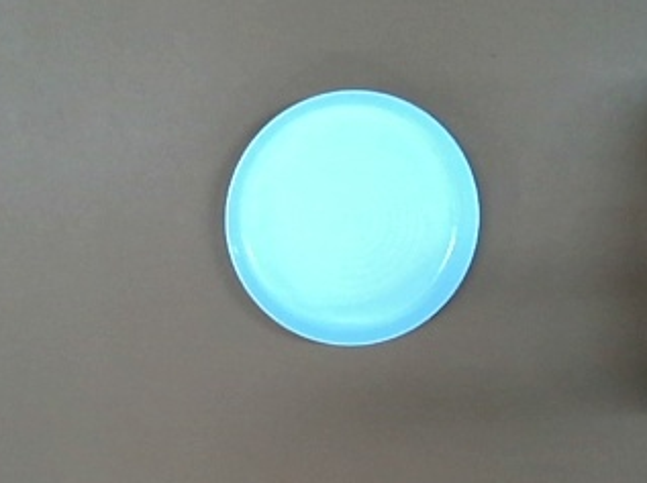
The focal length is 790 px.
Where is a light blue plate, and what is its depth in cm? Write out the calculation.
Pixel: (354, 200)
Opposite edges: (296, 330), (409, 104)
Size in the image = √((409 - 296)² + (330 - 104)²) = 253 px
True size ≈ 18.3 cm
Distance = focal length × true size / size in the image = 790 × 18.3 / 253 = 57.1 cm
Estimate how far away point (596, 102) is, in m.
0.579
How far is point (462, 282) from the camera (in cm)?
60.2
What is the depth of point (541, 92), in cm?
57.8
